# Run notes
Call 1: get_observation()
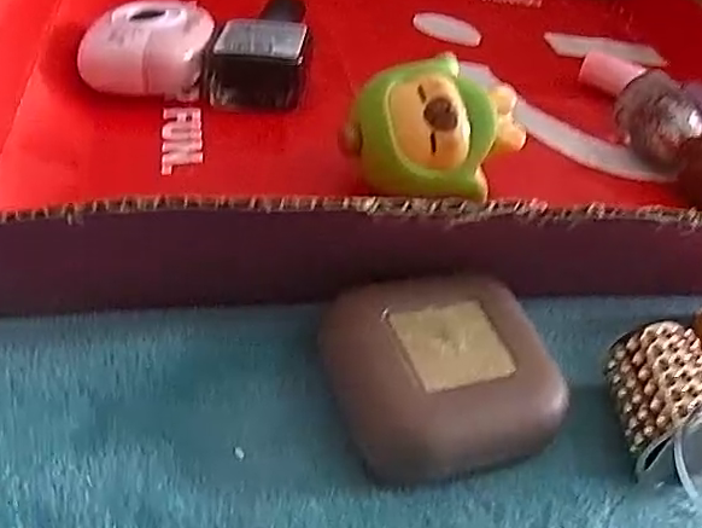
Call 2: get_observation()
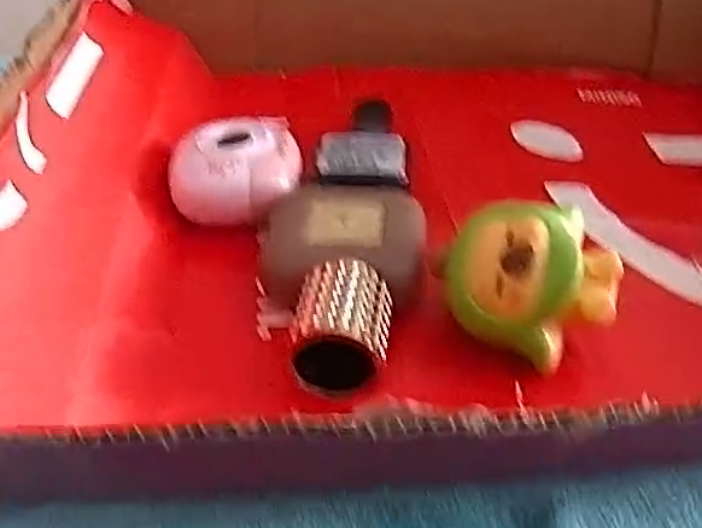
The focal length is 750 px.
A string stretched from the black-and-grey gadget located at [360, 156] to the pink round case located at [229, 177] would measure 4.7 centimeters.
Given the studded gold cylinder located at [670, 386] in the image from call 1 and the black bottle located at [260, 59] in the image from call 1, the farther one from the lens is the black bottle.
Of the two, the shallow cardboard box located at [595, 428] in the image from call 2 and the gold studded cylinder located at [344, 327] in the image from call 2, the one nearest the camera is the shallow cardboard box.
